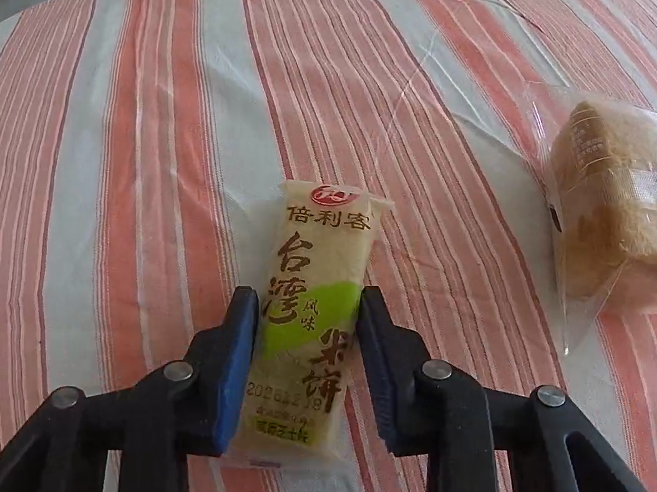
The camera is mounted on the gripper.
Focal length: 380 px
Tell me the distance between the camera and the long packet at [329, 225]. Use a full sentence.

From the lens, the long packet at [329, 225] is about 12.5 cm away.

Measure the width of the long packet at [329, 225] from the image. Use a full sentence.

The span of the long packet at [329, 225] from edge to edge is 2.8 cm.

